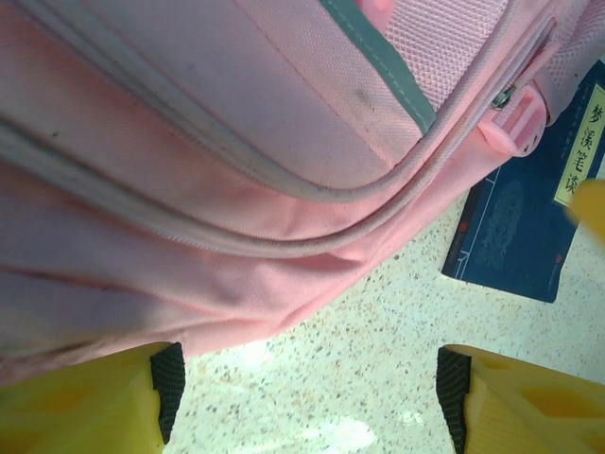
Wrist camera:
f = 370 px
Q: What's the camera's distance to point (64, 404)?
A: around 0.065m
Q: What is the true 3D distance from point (16, 406) to point (154, 262)?
A: around 0.054m
Q: What distance separates point (93, 260) from point (483, 293)?
A: around 0.264m
Q: From this vantage point, how far off is point (93, 260)?
A: around 0.103m
